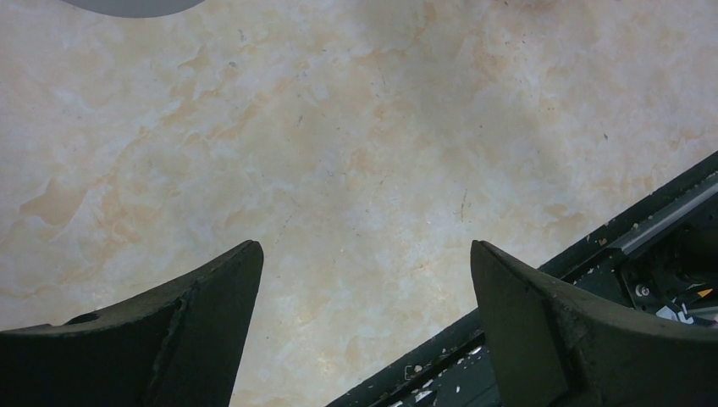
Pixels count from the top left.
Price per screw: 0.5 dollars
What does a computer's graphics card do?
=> It produces the images that are shown on the screen.
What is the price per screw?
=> 0.5 dollars
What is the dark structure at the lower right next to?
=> The marbled surface
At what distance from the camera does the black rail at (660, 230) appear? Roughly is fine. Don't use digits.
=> Forty-one centimetres
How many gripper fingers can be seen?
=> Two
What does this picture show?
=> A cream and tan marbled surface seen from above, with two dark gripper fingers at the bottom, a dark metal-looking structure at the lower right and part of a grey object at the top left.
